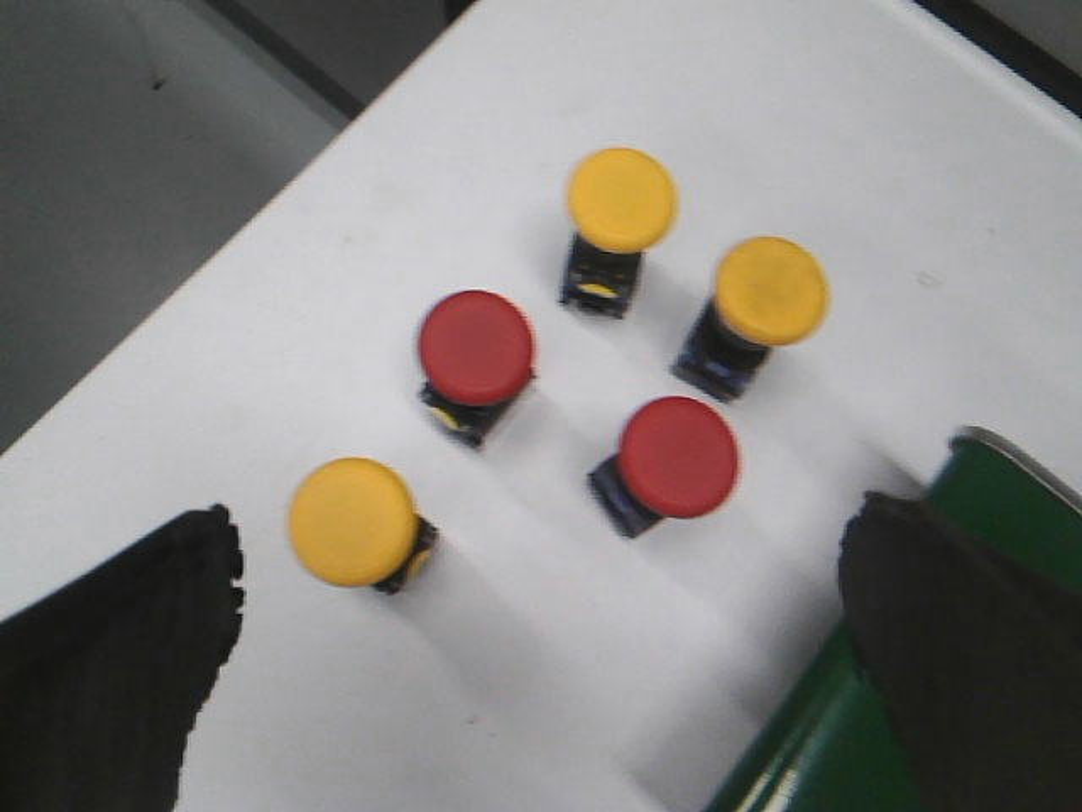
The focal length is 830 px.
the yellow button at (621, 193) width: 3.6 centimetres
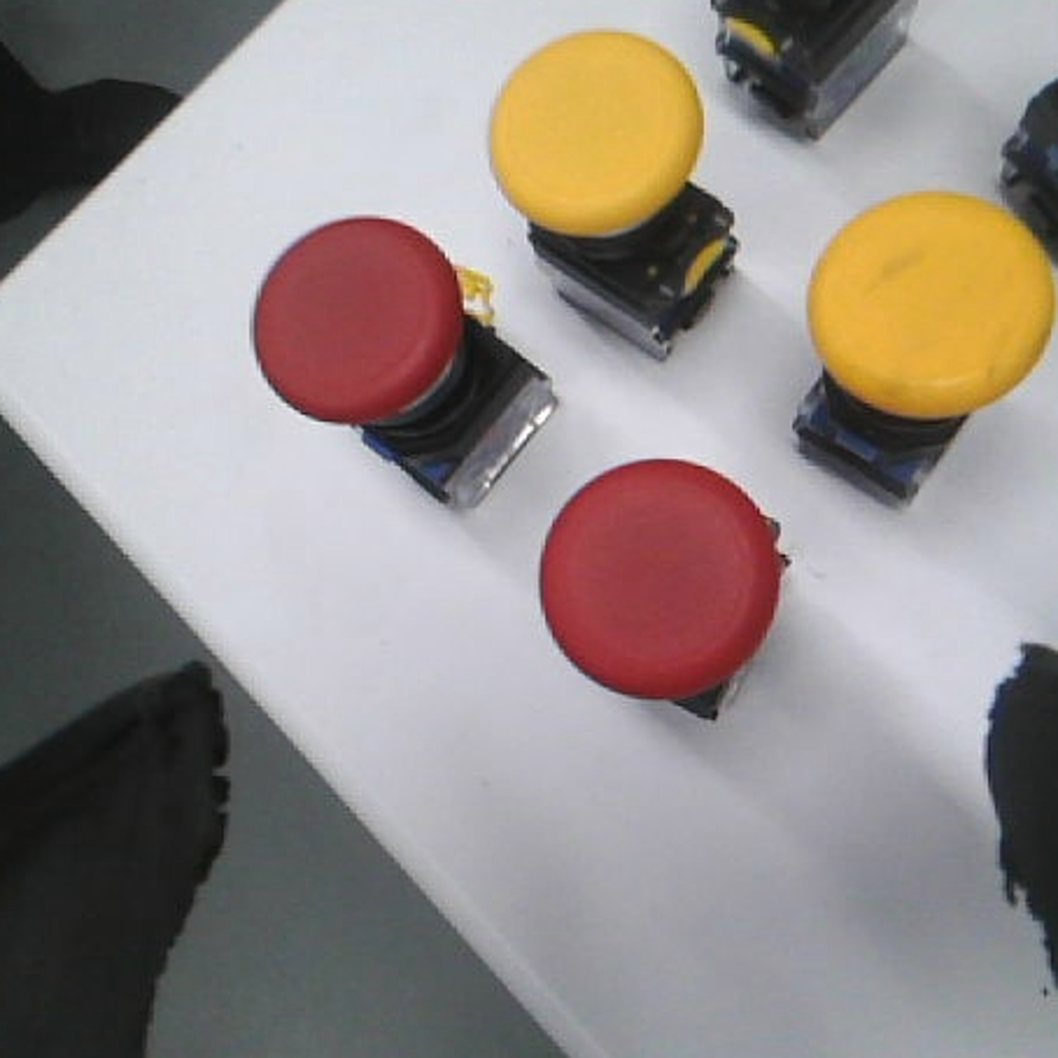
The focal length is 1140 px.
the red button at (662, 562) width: 3.8 centimetres
